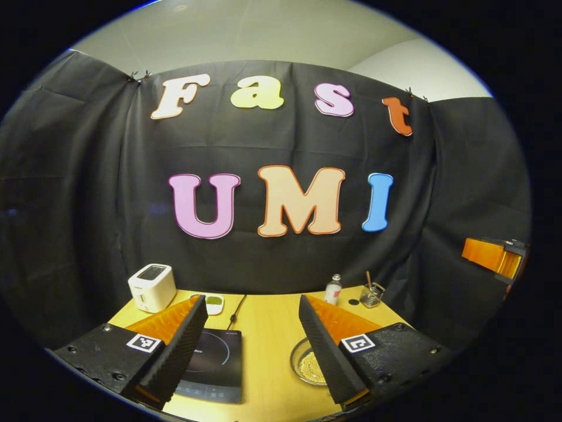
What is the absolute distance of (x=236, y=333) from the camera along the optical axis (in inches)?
17.74

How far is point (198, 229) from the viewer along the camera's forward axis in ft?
2.24

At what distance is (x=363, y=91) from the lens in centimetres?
72.3

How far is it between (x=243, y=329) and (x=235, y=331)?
7.3 cm

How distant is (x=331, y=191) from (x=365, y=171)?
20.7 centimetres

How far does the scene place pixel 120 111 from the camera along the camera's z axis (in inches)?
21.69

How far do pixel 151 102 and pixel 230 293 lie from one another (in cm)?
113.8

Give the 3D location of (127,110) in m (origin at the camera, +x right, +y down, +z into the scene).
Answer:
(-0.764, -0.615, 0.586)

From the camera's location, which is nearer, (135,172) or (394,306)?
(135,172)

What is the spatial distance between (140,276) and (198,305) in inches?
24.35

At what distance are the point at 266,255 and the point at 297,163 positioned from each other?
433 mm

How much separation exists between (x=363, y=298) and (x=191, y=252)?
0.78 meters

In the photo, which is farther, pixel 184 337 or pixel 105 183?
pixel 105 183

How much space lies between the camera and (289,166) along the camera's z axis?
70.8cm

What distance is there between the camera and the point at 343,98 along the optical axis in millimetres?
719

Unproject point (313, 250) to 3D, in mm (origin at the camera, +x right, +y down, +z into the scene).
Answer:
(139, 185, 759)

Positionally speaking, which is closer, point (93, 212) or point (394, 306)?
point (93, 212)

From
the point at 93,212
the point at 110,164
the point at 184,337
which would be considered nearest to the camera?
the point at 184,337

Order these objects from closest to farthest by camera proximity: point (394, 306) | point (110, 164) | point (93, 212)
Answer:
1. point (93, 212)
2. point (110, 164)
3. point (394, 306)

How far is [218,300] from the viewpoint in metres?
0.66

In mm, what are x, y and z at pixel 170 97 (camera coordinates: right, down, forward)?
(-504, -641, 628)

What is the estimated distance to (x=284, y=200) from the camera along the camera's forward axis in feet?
2.32

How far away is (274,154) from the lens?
70.1 cm
